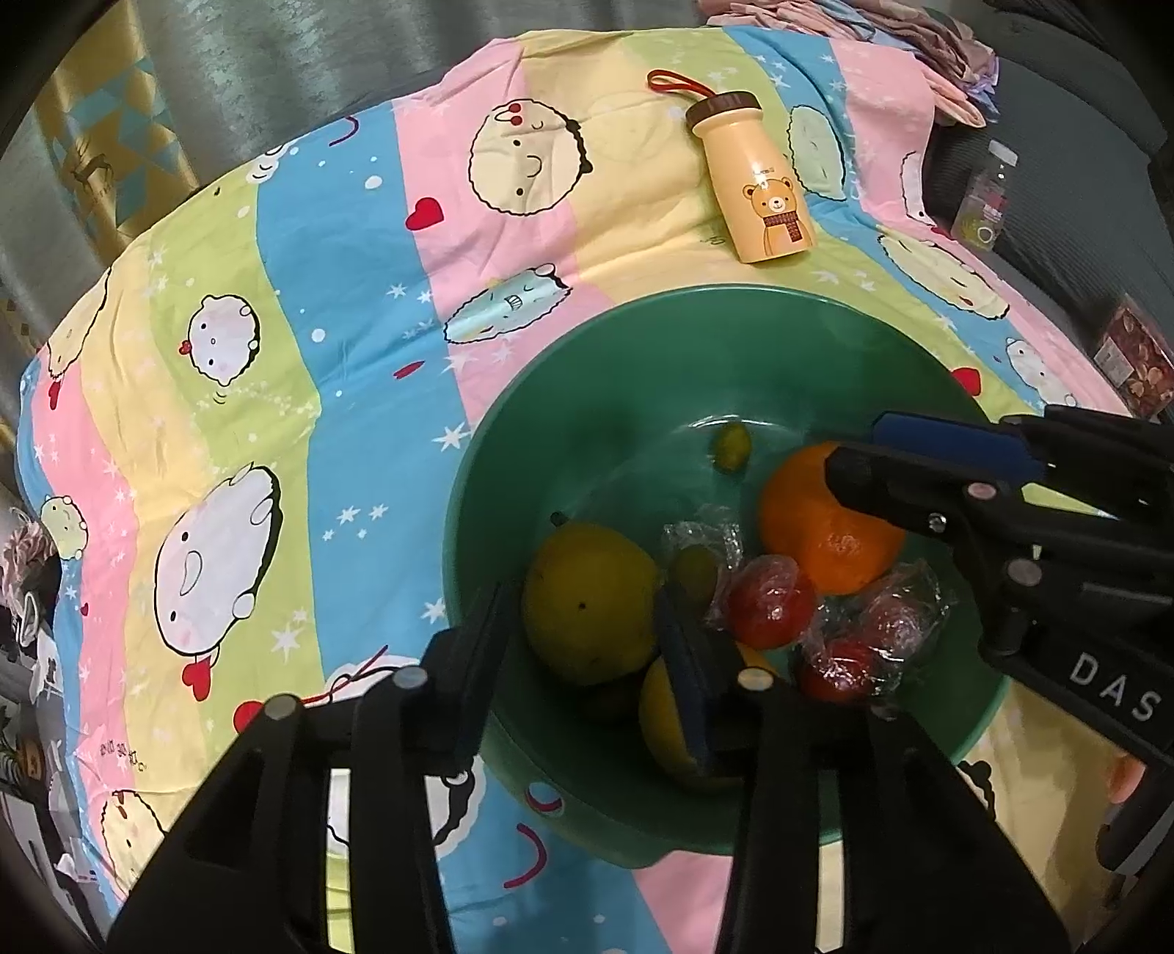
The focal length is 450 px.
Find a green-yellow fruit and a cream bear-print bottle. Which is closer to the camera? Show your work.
Green-yellow fruit: pixel (588, 581), depth ≈ 14.9 cm
Cream bear-print bottle: pixel (756, 187), depth ≈ 26.3 cm
Compare the depths: 14.9 < 26.3
Answer: green-yellow fruit
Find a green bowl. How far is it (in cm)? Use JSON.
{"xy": [601, 432], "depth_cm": 20.6}
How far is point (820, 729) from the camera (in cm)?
6.2
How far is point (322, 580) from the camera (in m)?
0.221
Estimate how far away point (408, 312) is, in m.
0.314
